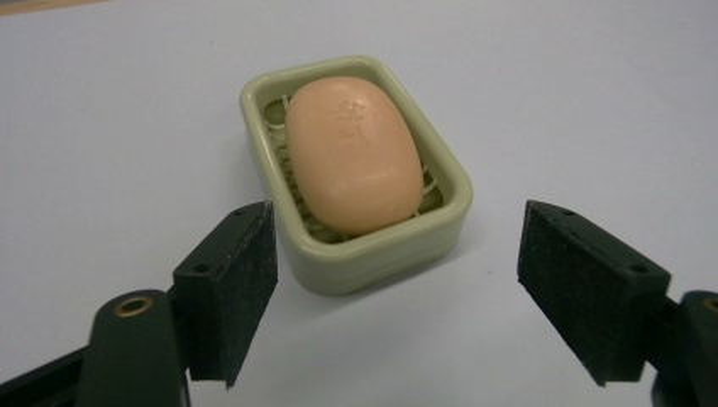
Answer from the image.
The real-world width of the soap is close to 6 centimeters.
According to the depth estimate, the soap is 16 centimeters from the camera.
